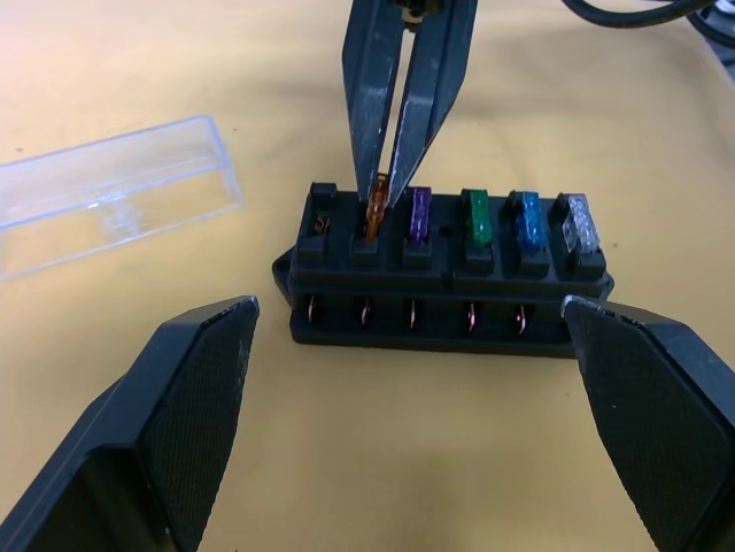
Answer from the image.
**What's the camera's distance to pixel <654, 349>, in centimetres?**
7.2

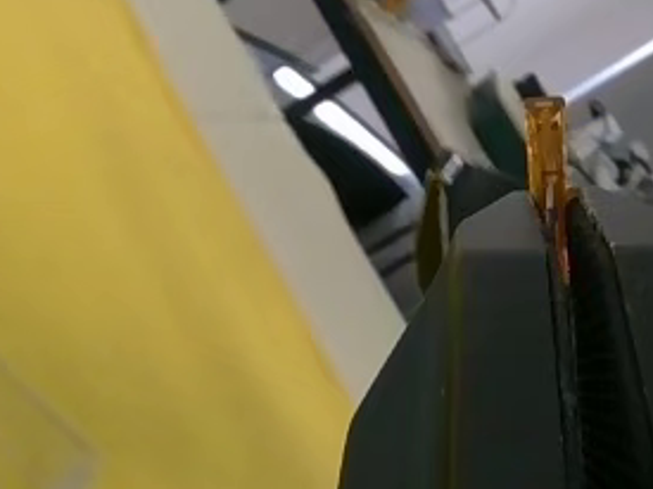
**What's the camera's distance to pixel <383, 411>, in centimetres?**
6.9

